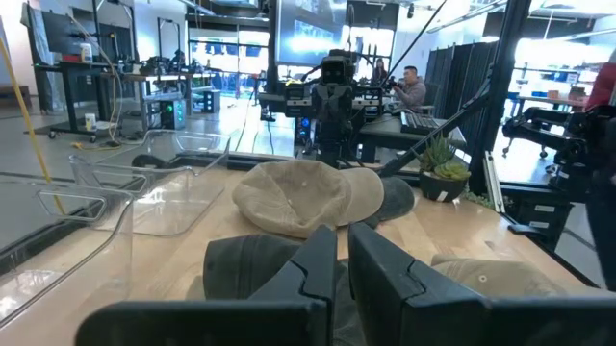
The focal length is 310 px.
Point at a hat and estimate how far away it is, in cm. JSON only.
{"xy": [295, 195], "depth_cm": 54.1}
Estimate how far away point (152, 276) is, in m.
0.365
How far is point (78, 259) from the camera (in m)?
0.379
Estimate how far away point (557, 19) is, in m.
3.896
